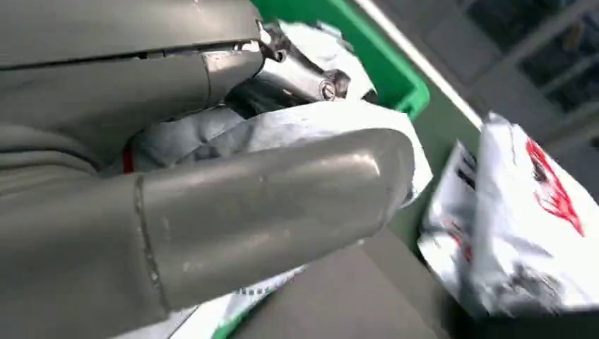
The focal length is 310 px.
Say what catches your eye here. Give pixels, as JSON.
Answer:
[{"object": "bagged parcel", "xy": [310, 123]}]

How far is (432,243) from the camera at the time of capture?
0.954 ft

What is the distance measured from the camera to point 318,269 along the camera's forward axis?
234 mm
